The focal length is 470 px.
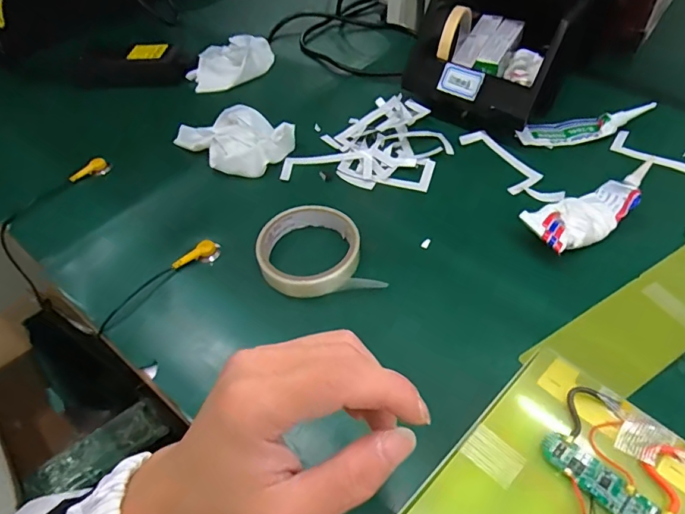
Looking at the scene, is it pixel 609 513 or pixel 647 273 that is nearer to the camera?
pixel 609 513

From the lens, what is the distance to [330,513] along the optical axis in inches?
7.49

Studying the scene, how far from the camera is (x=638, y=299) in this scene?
1.256 ft

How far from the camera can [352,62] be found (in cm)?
67.3

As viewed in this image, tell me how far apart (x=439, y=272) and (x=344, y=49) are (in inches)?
17.05

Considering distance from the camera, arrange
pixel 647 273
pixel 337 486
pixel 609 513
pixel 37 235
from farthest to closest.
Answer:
pixel 37 235 → pixel 647 273 → pixel 609 513 → pixel 337 486

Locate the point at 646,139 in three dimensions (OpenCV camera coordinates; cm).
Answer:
(34.5, -13.4, 51.9)

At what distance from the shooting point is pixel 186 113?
24.05 inches

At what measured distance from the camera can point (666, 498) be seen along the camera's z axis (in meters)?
0.222

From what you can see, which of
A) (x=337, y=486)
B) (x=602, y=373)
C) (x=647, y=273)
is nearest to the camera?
(x=337, y=486)

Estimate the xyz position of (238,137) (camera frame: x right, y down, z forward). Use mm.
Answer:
(-111, -128, 512)

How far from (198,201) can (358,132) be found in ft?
0.650

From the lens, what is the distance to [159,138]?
57.4 cm

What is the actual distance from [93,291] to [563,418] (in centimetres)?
37.8

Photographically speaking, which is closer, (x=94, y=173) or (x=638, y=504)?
(x=638, y=504)

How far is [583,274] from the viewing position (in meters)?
0.402

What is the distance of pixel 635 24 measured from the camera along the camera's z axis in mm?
593

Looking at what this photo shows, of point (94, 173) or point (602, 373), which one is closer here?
point (602, 373)

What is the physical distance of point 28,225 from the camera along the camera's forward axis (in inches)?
19.18

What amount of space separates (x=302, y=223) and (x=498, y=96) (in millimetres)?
250

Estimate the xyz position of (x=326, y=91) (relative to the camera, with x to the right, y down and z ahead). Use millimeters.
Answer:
(-20, -216, 618)

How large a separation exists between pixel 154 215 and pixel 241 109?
17.4cm

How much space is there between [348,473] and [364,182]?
0.347m
